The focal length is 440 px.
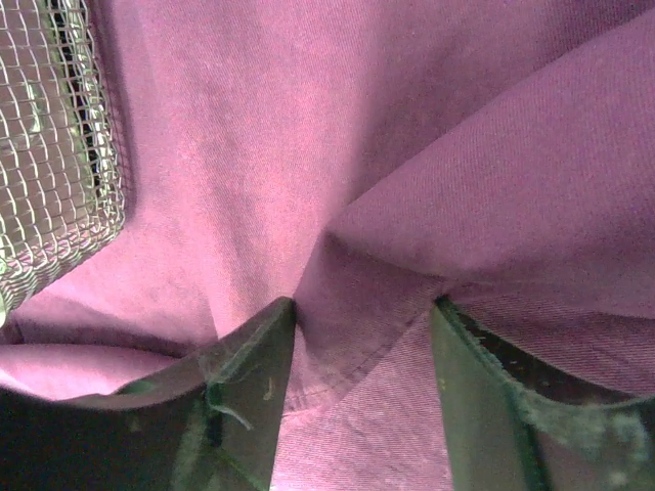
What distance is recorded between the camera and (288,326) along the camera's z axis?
129 mm

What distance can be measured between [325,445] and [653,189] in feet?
0.574

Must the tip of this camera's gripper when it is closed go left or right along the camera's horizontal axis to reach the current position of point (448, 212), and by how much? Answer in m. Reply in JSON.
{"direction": "right", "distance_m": 0.019}

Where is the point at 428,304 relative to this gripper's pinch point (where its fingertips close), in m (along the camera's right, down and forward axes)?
(0.020, -0.002, -0.013)

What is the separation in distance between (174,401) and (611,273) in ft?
0.317

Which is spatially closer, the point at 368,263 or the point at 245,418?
the point at 245,418

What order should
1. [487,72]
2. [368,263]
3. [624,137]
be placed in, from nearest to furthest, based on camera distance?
[624,137] → [487,72] → [368,263]

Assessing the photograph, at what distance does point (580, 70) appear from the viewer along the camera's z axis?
0.087 m

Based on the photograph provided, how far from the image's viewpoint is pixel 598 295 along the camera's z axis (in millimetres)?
107

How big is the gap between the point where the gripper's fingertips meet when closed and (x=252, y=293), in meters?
0.060

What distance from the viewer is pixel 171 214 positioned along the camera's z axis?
19.6 cm

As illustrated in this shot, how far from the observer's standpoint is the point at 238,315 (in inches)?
7.84

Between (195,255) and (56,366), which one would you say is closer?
(195,255)

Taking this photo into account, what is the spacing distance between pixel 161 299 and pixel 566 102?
199 mm

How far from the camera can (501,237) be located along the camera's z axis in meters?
0.105

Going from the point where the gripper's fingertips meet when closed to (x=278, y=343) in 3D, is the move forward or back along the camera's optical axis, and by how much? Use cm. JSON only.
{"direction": "back", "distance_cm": 3.2}

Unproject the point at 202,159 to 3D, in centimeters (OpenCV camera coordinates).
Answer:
(-4.7, -3.3, 17.3)

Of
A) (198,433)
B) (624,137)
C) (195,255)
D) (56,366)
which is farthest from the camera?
(56,366)

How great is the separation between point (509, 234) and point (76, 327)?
0.898 ft

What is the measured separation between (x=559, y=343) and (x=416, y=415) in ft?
0.241

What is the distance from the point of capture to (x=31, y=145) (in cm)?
15.9

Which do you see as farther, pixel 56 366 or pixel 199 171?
pixel 56 366

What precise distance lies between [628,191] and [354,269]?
0.246 ft

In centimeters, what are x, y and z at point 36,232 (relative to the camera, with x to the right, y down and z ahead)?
(-10.3, -0.5, 16.5)

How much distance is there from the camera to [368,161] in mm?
140

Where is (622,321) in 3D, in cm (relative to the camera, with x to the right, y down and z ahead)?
(8.1, 2.1, 11.4)

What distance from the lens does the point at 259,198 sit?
0.168 metres
